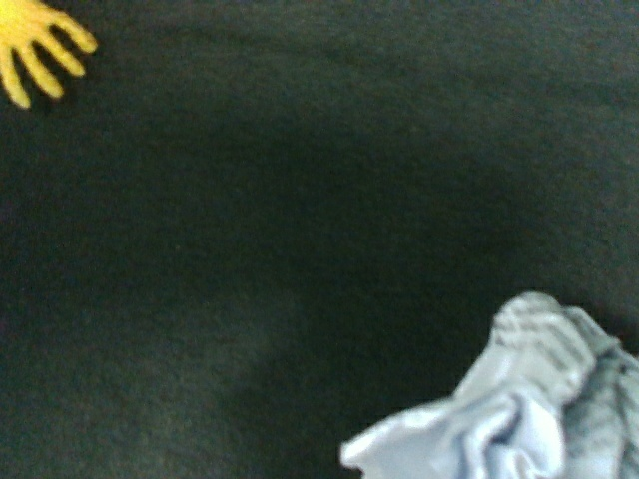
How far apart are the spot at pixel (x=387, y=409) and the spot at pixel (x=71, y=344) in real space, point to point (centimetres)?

Approx. 6.9 cm

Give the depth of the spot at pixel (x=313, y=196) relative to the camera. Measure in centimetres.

Approx. 13.0 cm

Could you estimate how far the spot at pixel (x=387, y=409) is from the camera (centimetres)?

Approx. 12.9 cm

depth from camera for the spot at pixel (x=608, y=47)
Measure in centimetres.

Approx. 12.9 cm

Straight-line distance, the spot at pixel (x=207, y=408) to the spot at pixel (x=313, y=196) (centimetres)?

Approx. 5.1 cm

